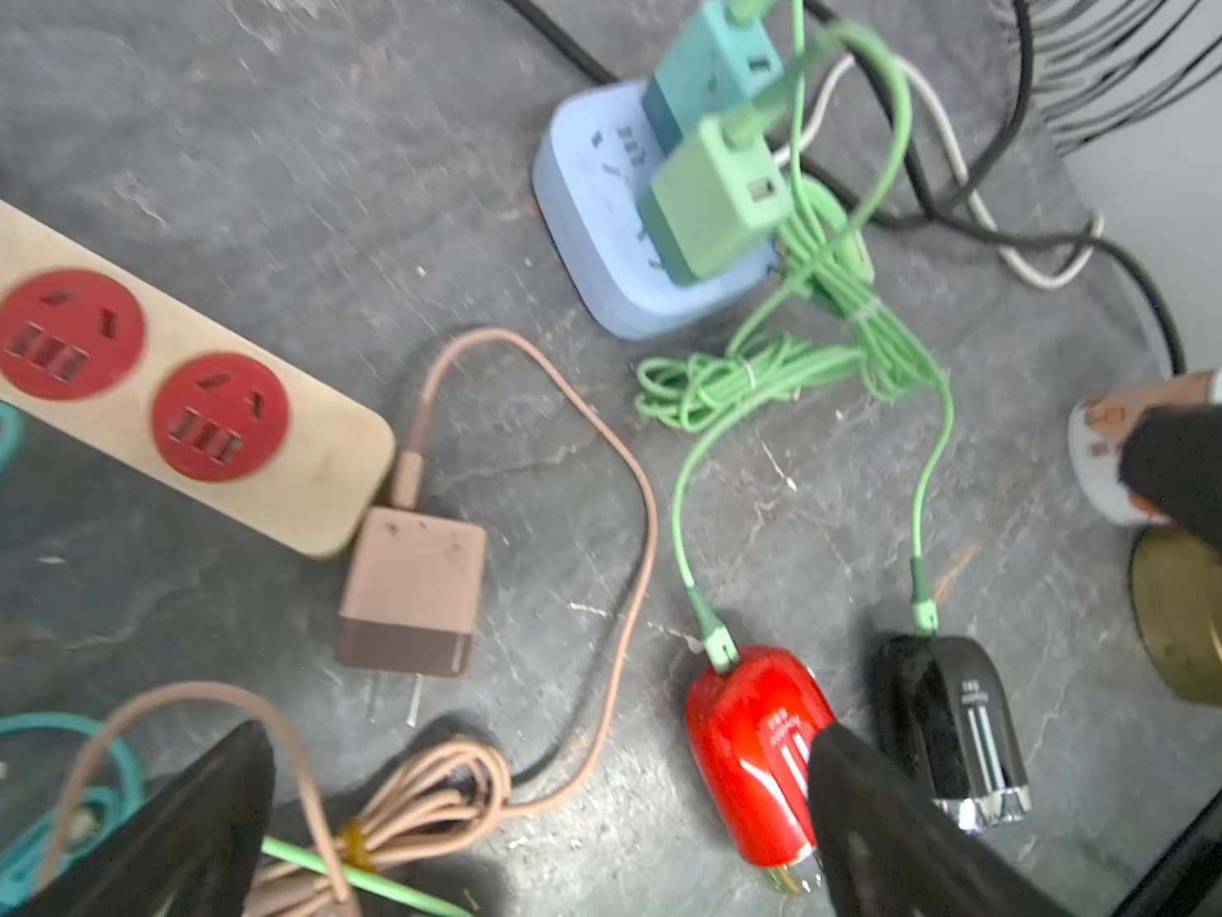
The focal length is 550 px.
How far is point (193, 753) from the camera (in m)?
0.167
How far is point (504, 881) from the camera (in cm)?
18.6
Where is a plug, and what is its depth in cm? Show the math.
Pixel: (413, 591)
Edges: (354, 553), (482, 574)
Apparent size = √((482 − 354)² + (574 − 553)²) = 130 px
Real size ≈ 4.0 cm
Distance from the camera = focal length × real size ÷ apparent size = 550 × 4.0 ÷ 130 = 16.9 cm
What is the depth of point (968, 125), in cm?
37.1
